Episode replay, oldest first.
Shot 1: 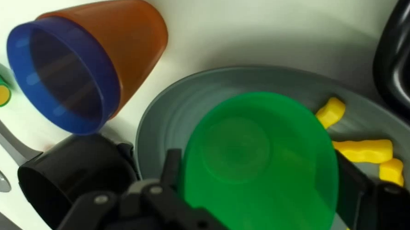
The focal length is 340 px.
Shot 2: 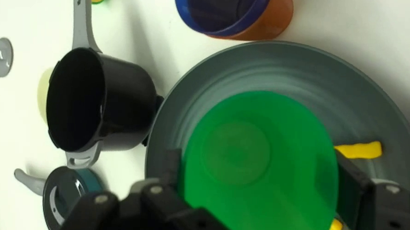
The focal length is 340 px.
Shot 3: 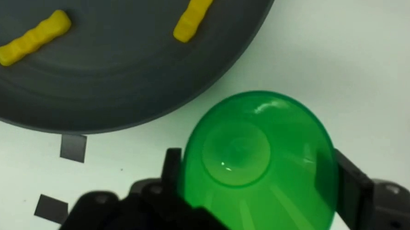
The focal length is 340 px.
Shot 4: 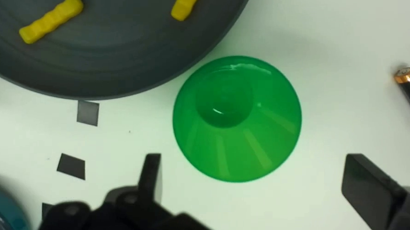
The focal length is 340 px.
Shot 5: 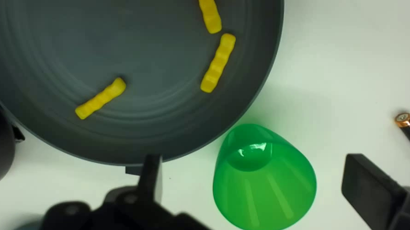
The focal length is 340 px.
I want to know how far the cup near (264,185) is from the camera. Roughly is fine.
around 30 cm

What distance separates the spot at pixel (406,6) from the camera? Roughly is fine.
around 29 cm

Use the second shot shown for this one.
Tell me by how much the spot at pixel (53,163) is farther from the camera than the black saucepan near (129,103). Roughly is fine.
around 15 cm

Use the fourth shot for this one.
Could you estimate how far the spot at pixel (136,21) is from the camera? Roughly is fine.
around 25 cm

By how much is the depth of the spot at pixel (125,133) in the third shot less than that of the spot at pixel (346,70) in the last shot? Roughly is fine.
7 cm

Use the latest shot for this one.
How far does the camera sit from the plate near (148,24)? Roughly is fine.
around 28 cm

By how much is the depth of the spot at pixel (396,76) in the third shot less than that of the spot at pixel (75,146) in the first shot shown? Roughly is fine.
10 cm

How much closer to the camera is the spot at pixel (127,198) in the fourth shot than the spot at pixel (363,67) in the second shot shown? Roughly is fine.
17 cm

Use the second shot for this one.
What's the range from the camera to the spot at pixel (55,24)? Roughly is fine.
around 49 cm

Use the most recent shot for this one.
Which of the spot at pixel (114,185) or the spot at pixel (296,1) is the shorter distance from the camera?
the spot at pixel (296,1)

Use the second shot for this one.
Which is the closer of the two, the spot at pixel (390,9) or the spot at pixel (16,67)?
the spot at pixel (390,9)

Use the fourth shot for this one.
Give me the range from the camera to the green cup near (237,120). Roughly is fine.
around 27 cm

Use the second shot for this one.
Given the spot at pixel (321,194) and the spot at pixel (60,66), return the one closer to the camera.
the spot at pixel (321,194)

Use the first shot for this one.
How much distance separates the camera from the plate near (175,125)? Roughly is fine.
around 30 cm

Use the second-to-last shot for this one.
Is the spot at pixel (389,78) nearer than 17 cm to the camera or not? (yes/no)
no

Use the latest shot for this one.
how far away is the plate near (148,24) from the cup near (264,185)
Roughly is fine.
around 17 cm

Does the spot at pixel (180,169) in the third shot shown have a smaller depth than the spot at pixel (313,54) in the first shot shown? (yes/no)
yes

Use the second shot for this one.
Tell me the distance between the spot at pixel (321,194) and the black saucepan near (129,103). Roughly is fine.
around 24 cm

